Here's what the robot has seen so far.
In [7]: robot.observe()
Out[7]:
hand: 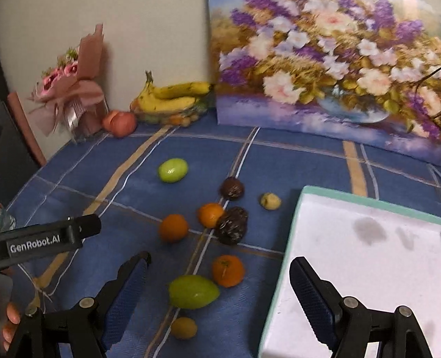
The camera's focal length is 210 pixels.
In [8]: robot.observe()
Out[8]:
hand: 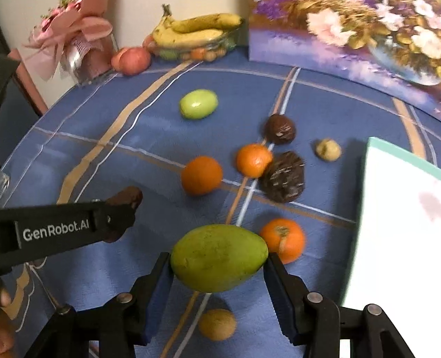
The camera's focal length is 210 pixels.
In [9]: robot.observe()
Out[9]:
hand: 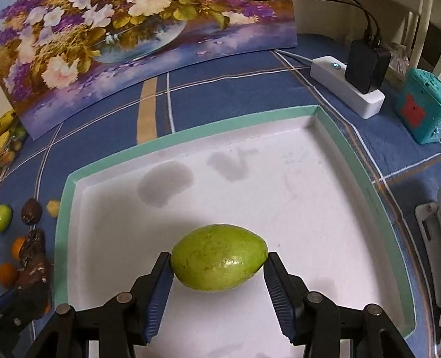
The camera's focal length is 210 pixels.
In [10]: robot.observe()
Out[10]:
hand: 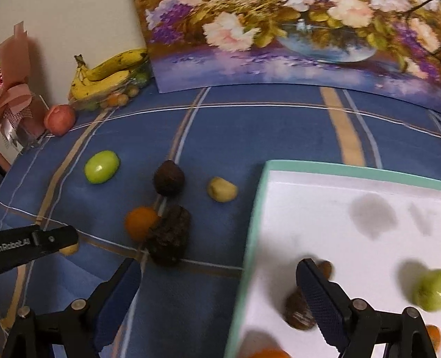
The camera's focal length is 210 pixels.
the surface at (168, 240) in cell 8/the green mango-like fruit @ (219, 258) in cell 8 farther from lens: The surface at (168, 240) in cell 8
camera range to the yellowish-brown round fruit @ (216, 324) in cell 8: 5 inches
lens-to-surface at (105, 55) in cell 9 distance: 11 inches
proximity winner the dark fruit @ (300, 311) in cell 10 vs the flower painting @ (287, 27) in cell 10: The dark fruit
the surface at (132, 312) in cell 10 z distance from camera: 6 inches
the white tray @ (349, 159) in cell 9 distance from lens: 7 inches
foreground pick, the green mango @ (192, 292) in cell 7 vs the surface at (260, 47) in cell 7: The green mango @ (192, 292) in cell 7
